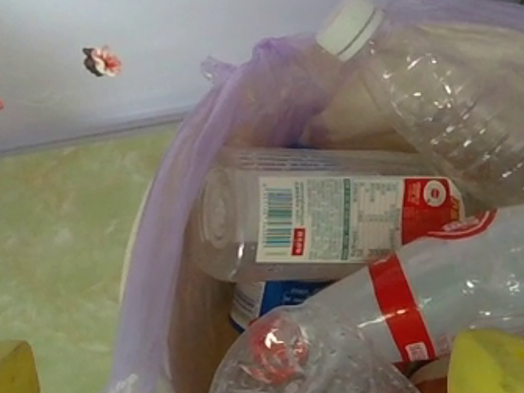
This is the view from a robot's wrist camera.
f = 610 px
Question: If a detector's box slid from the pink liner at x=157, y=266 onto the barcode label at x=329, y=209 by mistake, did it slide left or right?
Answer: Right.

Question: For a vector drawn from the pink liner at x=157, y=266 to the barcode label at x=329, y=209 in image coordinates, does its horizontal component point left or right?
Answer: Right.

